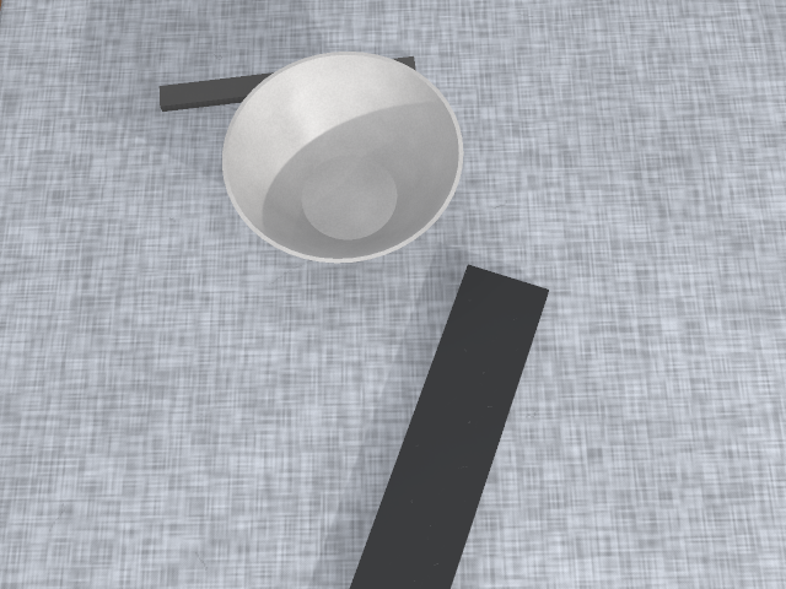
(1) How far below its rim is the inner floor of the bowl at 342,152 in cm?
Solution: about 3.4 cm
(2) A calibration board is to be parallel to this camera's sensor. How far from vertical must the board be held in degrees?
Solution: about 68 deg
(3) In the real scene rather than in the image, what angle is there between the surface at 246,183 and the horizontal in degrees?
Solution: about 57 deg
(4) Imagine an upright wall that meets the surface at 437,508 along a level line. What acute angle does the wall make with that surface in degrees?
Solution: about 90 deg
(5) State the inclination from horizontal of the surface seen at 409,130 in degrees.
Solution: about 54 deg
